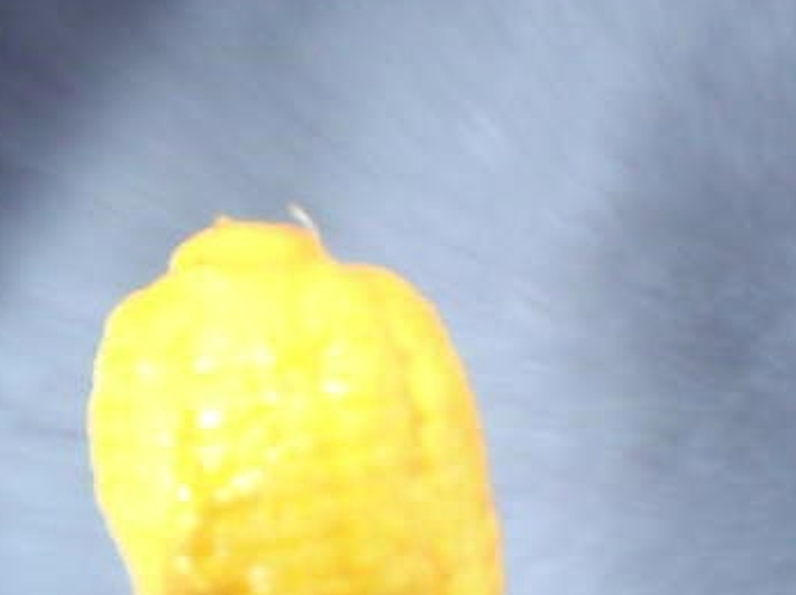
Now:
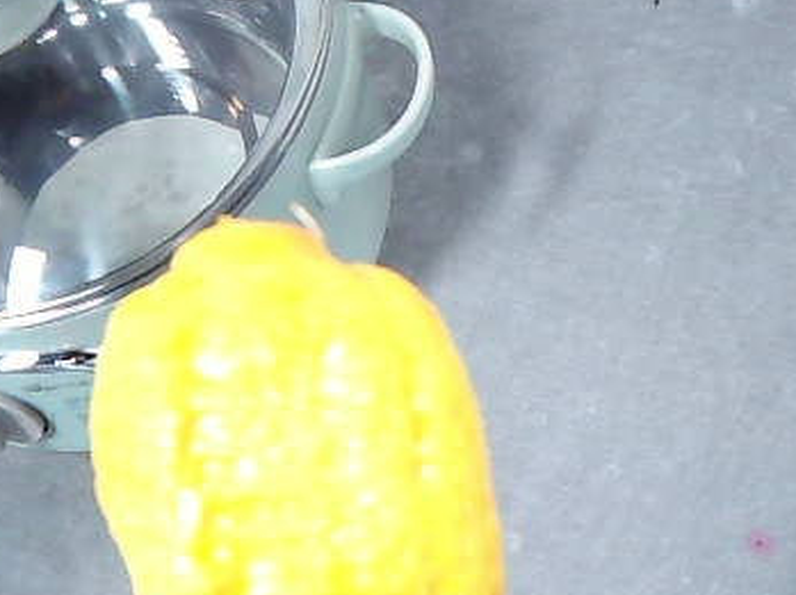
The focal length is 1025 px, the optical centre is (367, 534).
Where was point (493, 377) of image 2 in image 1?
hidden
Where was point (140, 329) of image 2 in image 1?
moved
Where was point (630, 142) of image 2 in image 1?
out of view
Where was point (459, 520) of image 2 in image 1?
moved
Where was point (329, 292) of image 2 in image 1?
moved
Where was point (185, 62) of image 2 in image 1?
out of view
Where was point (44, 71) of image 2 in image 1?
out of view
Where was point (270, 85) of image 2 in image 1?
out of view
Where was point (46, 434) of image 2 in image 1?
out of view
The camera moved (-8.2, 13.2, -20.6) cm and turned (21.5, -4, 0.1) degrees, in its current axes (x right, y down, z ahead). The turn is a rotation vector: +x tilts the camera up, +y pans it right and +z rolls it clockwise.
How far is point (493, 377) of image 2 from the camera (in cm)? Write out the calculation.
Match in image 1: hidden, so can't triangulate
Estimated depth ≈ 46.4 cm
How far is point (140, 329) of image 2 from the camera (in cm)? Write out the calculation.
Match in image 1: it moved, so can't triangulate
Estimated depth ≈ 10.1 cm
